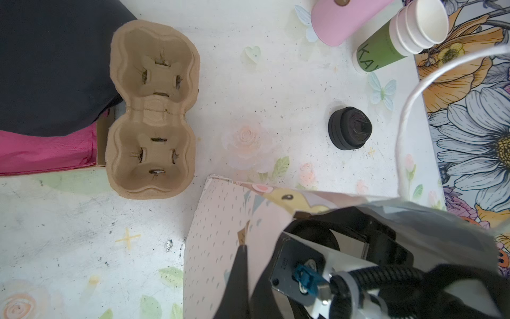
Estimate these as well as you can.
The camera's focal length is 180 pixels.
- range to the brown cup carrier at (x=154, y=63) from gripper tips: 291 mm
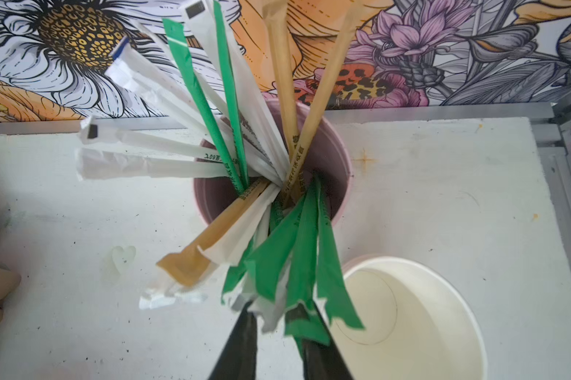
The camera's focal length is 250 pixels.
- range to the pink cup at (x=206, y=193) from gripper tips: 100 mm
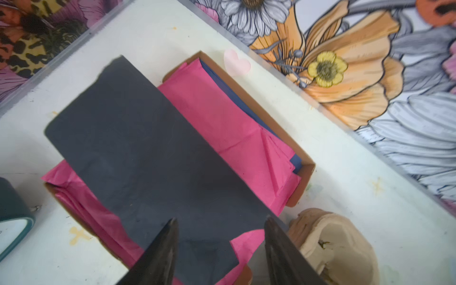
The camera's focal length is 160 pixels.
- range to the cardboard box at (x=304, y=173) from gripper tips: 160 mm
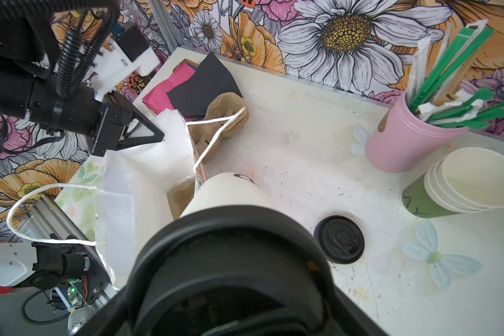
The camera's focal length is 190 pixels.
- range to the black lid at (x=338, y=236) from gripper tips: 360 mm
